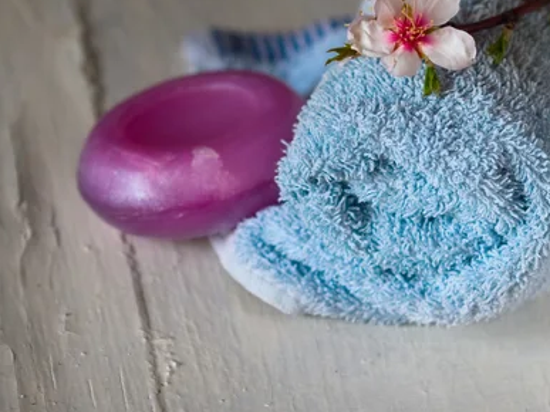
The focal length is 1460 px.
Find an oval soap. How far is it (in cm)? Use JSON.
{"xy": [189, 154], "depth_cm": 48.4}
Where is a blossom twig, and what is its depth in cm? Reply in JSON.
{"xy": [435, 6], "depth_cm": 44.1}
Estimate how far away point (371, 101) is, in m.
0.447
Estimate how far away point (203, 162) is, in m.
0.483
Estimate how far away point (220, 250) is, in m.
0.501
